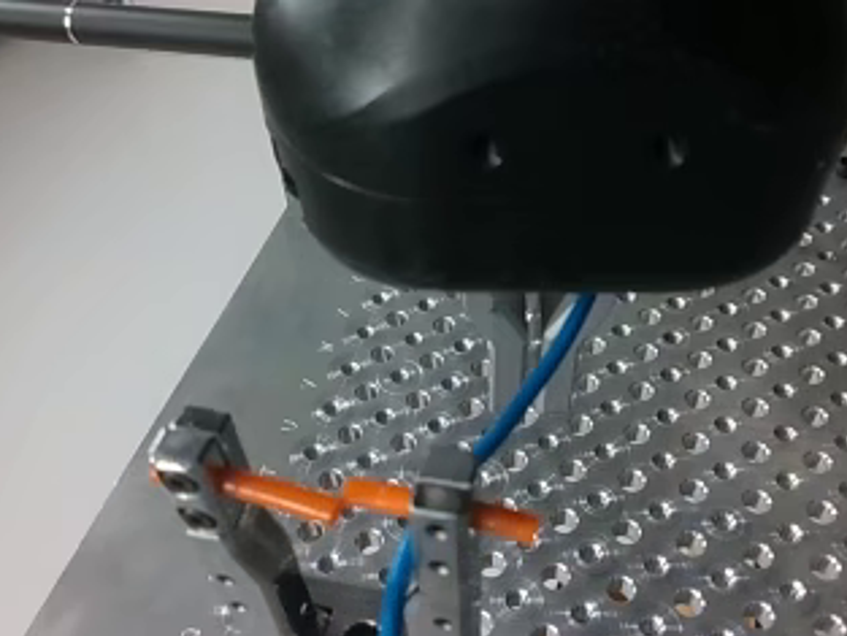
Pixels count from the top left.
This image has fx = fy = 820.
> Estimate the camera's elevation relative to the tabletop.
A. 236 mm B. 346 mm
A
